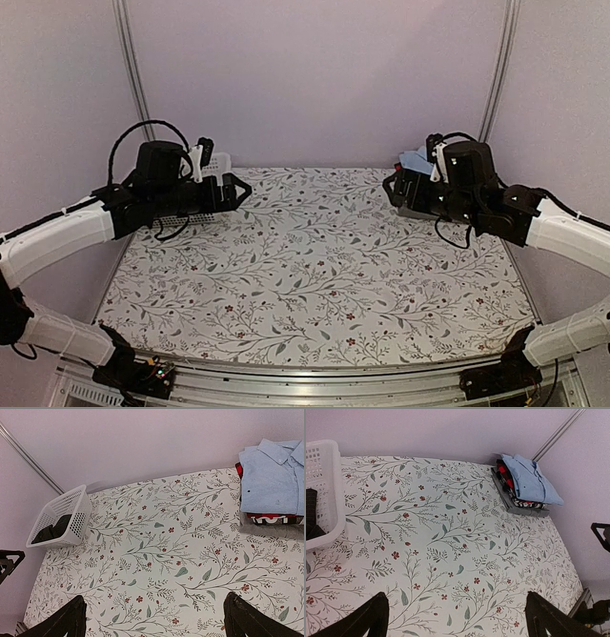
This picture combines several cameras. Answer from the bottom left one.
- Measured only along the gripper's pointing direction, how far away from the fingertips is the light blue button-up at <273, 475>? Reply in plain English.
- Counting only the direction the gripper points, the light blue button-up at <273, 475> is ahead of the jaw tips by 21.5 centimetres.
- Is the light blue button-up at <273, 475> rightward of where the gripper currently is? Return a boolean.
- True
